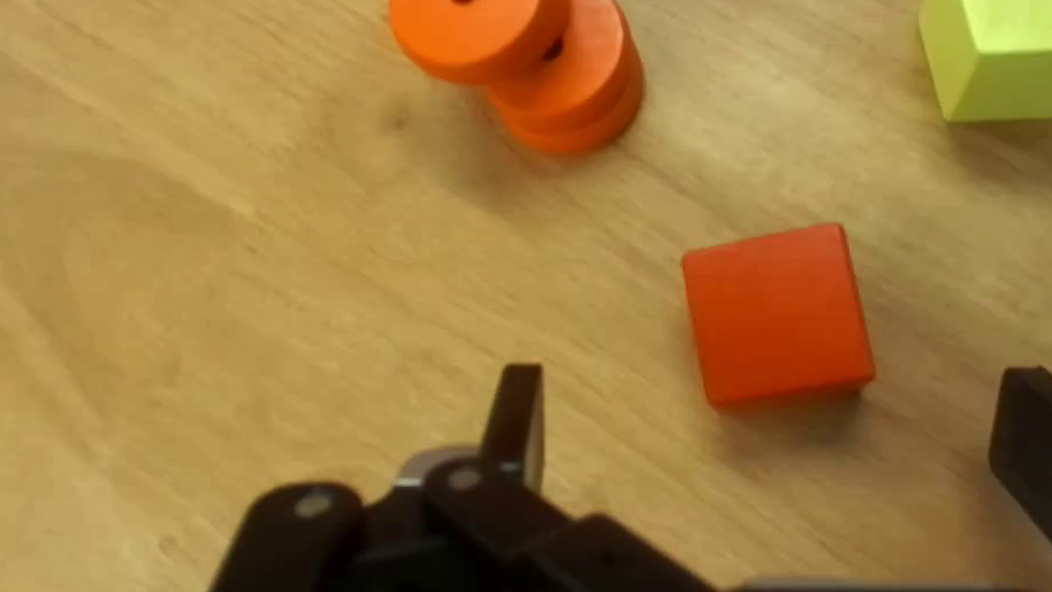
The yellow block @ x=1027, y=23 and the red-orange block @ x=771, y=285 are 2.7 in apart.
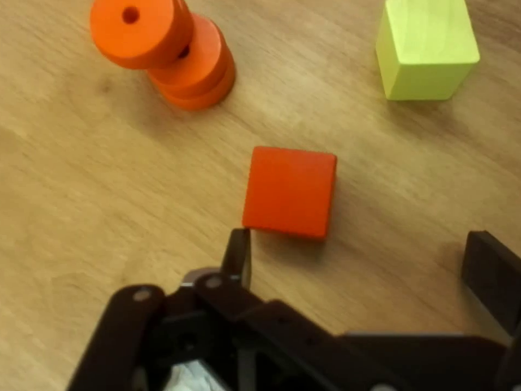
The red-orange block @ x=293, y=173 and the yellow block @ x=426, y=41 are 2.7 in apart.
